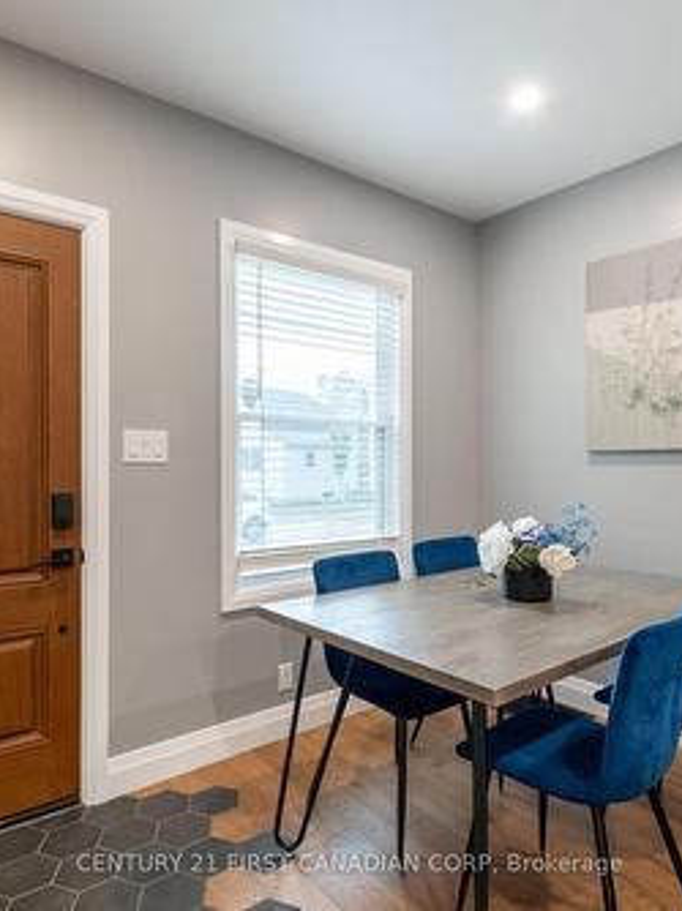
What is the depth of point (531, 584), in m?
2.123
